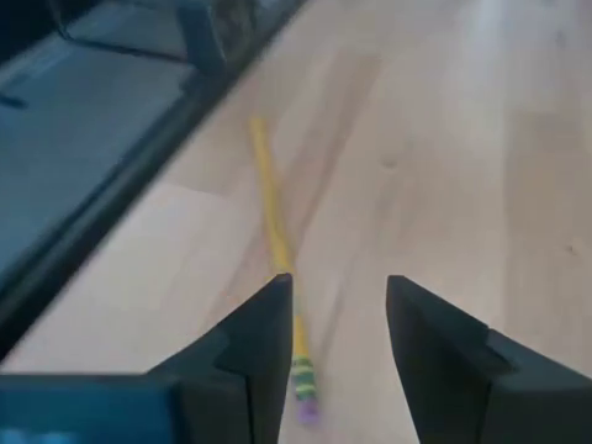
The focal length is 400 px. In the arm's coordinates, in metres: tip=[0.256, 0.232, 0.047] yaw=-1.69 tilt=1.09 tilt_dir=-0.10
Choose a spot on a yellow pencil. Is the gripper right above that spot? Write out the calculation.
Yellow pencil: at (304, 381)
Spot straight below the gripper: (338, 368)
Error right in the picture ≈ -0.012 m
Error up in the picture ≈ -0.006 m
Picture right, in the arm's axes = (cos(yaw), sin(yaw)) = (cos(-1.69), sin(-1.69)) = (-0.119, -0.993)
Picture up, in the arm's axes = (-sin(yaw), cos(yaw)) = (0.993, -0.119)
Move = error right × picture right + error up × picture up = -0.012 × (-0.119, -0.993) + (-0.006) × (0.993, -0.119) = (-0.005, 0.013) m
New position = tip + move = (0.256, 0.232) + (-0.005, 0.013) = (0.251, 0.245) m
Length of the move = √((-0.005)² + 0.013²) = 0.014 m
Lined up (within 0.02 m)? 0.014 < 0.02, so yes
